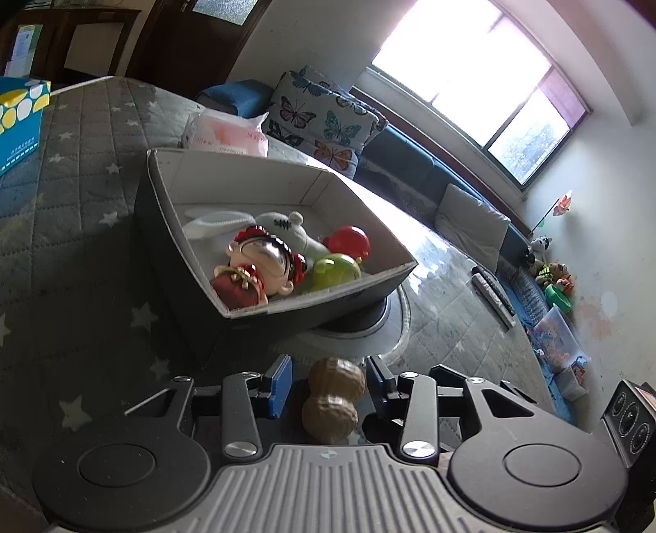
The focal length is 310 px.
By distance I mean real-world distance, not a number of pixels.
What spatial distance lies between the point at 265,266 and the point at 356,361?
13.5 cm

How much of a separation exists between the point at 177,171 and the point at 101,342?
17.8 cm

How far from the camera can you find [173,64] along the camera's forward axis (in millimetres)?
1595

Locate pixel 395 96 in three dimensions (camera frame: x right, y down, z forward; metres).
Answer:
(0.538, -1.606, 2.149)

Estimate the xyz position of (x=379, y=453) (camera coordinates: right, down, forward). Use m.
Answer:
(0.011, 0.037, 0.060)

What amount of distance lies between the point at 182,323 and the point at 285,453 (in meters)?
0.175

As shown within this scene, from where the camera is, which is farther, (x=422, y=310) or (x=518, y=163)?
(x=518, y=163)

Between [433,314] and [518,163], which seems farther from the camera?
[518,163]

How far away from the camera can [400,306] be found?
16.77 inches

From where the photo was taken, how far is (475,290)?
2.142ft

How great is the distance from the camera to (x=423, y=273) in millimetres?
538

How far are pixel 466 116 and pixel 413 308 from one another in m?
2.800

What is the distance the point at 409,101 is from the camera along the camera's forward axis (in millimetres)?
2172

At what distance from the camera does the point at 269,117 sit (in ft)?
4.748

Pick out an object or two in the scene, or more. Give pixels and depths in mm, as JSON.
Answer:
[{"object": "red-dressed doll", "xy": [258, 267], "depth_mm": 244}, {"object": "white plush", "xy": [283, 226], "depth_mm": 296}, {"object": "pink tissue pack", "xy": [225, 135], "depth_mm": 367}, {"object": "round turntable", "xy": [369, 324], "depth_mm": 358}, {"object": "red toy", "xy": [348, 242], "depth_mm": 343}, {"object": "green toy", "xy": [336, 271], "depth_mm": 289}]

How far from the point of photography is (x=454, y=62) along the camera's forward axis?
6.679 feet

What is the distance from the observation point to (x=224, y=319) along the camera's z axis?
16.3cm

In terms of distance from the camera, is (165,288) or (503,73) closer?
(165,288)
